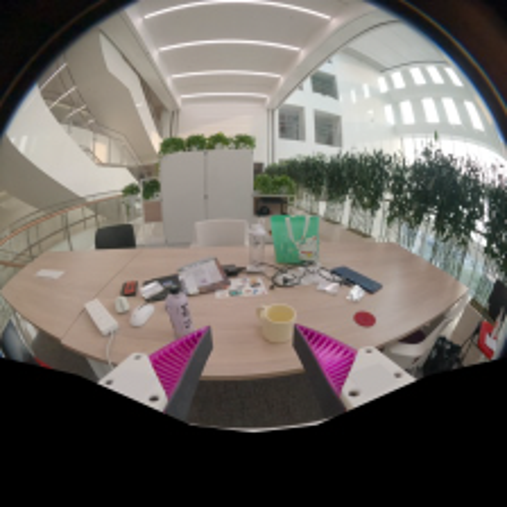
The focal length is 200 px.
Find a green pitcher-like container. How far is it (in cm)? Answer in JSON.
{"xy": [295, 238], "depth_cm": 104.1}
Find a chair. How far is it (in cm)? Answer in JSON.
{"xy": [114, 234], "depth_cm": 152.6}
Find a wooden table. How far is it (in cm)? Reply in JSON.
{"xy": [91, 277], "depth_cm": 82.6}
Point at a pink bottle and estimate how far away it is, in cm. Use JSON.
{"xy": [177, 306], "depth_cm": 48.5}
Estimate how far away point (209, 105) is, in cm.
653.2
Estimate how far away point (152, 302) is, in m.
0.696
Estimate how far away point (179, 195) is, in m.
3.062
